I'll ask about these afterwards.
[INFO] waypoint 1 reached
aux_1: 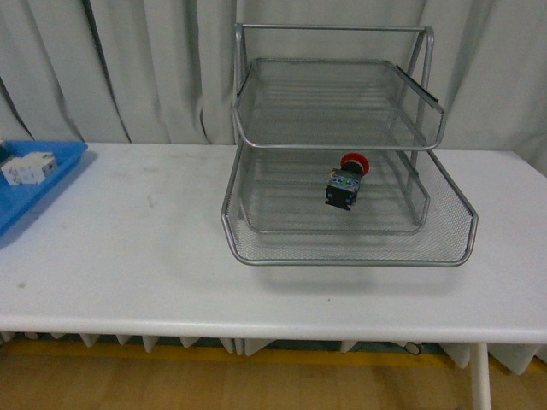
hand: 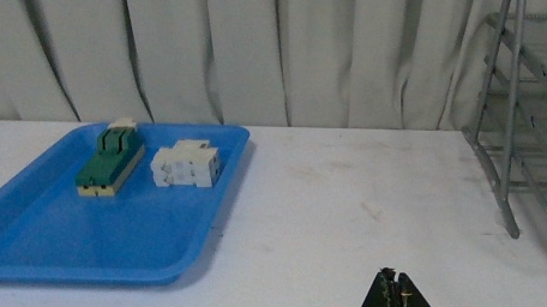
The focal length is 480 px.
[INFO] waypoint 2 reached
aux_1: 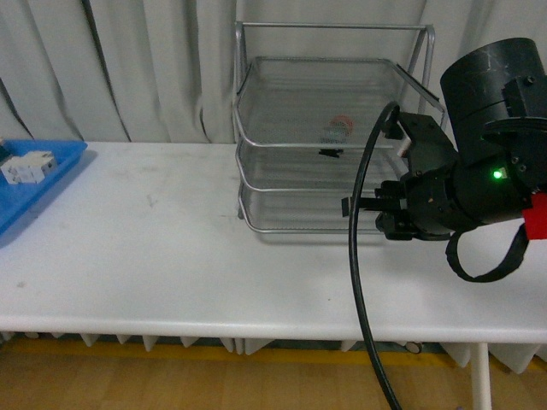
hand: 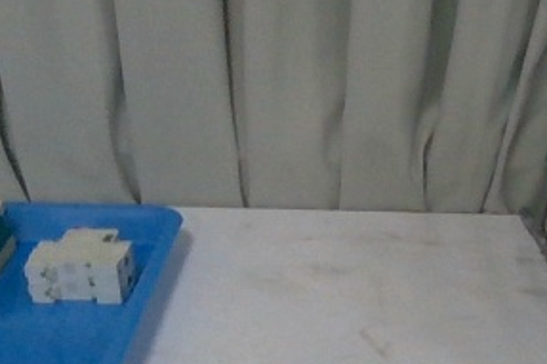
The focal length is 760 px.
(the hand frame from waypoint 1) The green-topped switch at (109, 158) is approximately 5.6 cm in width.
